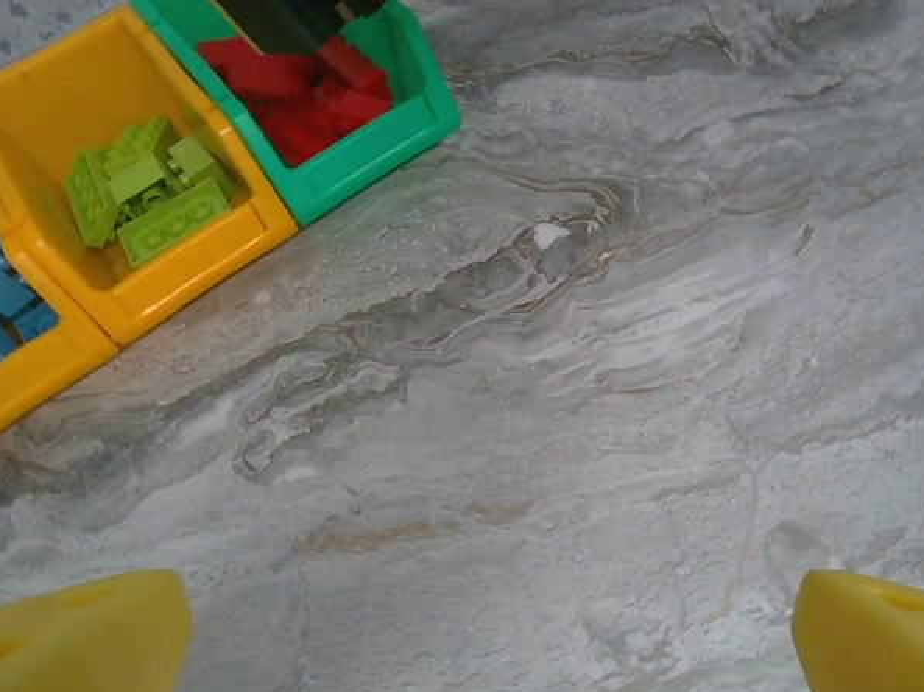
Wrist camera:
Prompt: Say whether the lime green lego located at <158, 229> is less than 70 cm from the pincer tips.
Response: yes

